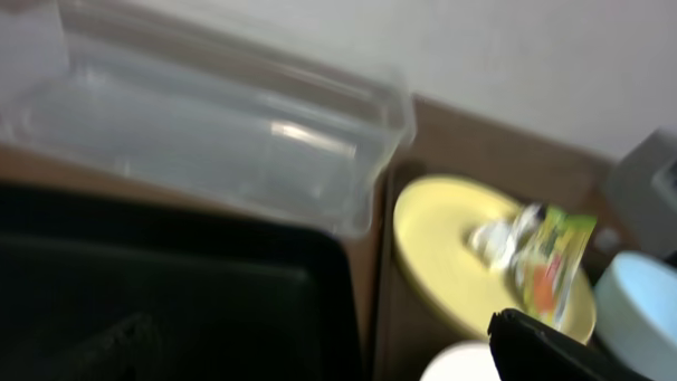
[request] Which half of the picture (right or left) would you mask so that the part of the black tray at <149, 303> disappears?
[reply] Left.
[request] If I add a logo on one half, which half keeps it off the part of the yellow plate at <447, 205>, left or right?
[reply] Left.
